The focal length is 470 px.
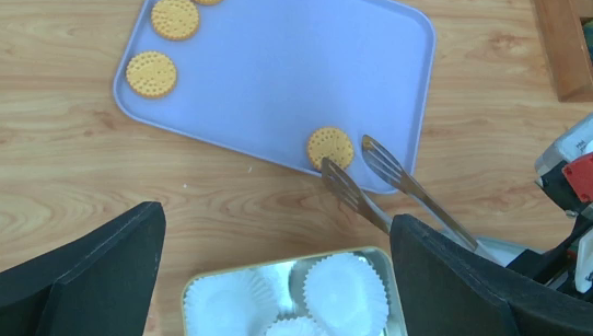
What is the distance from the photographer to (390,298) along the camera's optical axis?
17.31 inches

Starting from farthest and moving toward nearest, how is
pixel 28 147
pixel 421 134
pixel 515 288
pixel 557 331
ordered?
1. pixel 421 134
2. pixel 28 147
3. pixel 515 288
4. pixel 557 331

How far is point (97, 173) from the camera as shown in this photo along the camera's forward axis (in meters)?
0.426

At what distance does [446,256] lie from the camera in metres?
0.105

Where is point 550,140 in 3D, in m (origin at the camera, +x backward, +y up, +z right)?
(-0.551, 0.031, 0.292)

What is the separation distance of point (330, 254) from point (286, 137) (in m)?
0.125

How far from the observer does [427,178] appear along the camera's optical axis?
1.647ft

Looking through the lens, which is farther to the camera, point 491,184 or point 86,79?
point 491,184

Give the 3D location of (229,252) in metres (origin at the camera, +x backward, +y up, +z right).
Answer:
(-0.438, -0.078, -0.063)

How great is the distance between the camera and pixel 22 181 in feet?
1.342

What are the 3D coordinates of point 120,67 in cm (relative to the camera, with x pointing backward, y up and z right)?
(-45.0, 9.8, -17.1)

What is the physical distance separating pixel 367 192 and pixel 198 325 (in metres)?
0.205

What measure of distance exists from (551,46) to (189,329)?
0.518 meters

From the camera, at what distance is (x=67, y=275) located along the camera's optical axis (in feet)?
0.280

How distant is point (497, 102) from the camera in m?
0.546

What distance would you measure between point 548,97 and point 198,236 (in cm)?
43.4

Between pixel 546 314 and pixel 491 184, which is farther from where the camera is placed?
pixel 491 184

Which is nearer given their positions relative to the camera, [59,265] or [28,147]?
[59,265]

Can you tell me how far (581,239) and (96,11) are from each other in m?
0.452

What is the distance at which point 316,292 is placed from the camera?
42.2 centimetres

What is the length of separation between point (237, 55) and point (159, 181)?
152 millimetres

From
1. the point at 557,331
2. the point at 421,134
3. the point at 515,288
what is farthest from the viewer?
the point at 421,134

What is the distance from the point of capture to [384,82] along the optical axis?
0.515m
